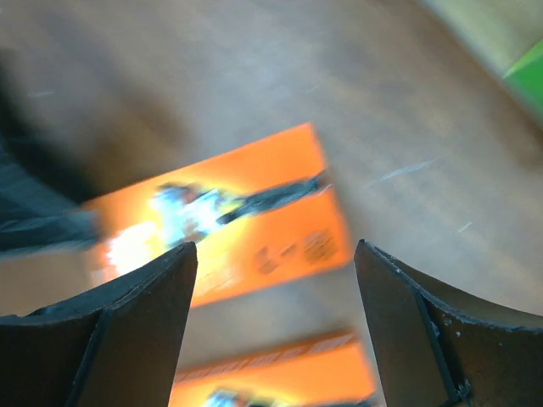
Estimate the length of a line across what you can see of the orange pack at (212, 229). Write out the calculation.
Actual span ~ 9.9 cm
Edges: (192, 166), (233, 295)
Span in pixels = sqrt((233 - 192)**2 + (295 - 166)**2) = 135 px
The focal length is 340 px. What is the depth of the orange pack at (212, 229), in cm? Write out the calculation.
Distance = focal length * actual span / span in pixels = 340 * 9.9 / 135 = 24.9 cm
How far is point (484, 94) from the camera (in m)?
0.227
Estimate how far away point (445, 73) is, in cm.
23.0
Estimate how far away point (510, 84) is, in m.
0.223
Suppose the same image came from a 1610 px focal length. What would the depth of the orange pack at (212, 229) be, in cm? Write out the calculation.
Distance = focal length * actual span / span in pixels = 1610 * 9.9 / 135 = 118.1 cm
